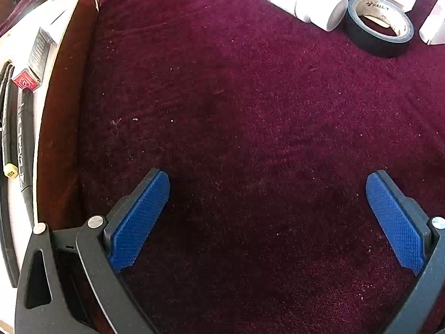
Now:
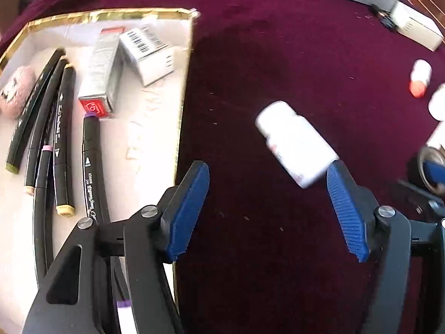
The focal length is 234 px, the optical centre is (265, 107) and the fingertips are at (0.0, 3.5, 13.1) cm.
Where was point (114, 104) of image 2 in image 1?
[42, 74]
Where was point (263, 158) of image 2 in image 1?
[158, 57]
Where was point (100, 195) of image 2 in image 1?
[28, 142]
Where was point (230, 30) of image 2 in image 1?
out of view
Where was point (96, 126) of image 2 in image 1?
[30, 96]
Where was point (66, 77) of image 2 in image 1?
[10, 75]
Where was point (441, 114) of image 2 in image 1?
out of view
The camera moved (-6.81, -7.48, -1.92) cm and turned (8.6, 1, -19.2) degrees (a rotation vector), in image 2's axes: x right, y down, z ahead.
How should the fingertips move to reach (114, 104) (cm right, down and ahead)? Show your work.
In image 1: (42, 74)
Lens distortion: too large to triangulate
Depth ≈ 16.5 cm
Right of the camera ≈ -12.6 cm
Down from the camera ≈ -0.2 cm
From the fingertips = (right, down, depth) - fingertips = (-12.6, -0.2, 16.5) - (0.0, 3.5, 13.1) = (-12.6, -3.7, 3.4) cm
Between the fingers? no
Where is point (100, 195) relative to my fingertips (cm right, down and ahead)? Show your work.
In image 1: (28, 142)
Lens distortion: too large to triangulate
Depth ≈ 11.6 cm
Right of the camera ≈ -10.7 cm
Down from the camera ≈ 5.8 cm
From the fingertips = (right, down, depth) - fingertips = (-10.7, 5.8, 11.6) - (0.0, 3.5, 13.1) = (-10.7, 2.3, -1.5) cm
Between the fingers? no
